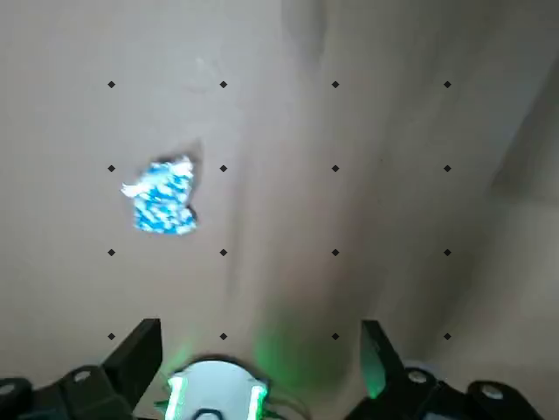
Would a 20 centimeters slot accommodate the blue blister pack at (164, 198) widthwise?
Yep

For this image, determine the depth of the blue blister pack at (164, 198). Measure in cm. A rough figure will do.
About 45 centimeters

